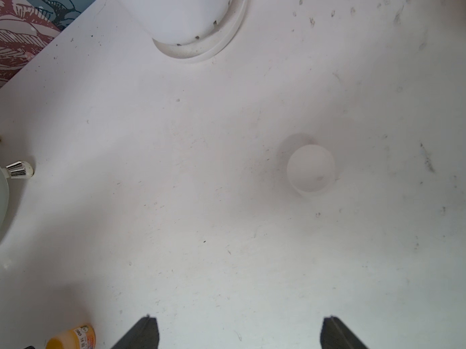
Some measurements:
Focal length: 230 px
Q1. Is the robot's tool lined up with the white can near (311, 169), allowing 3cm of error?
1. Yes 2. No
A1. 2.

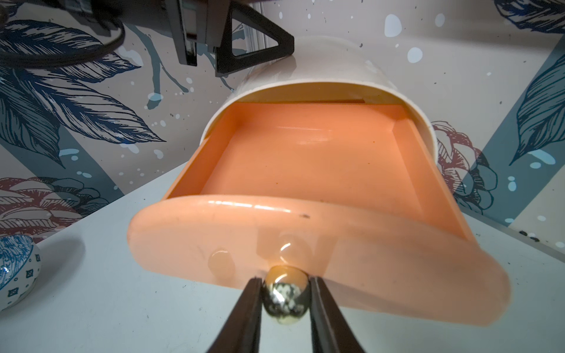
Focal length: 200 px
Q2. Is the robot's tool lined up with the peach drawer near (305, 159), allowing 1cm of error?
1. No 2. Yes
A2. 1.

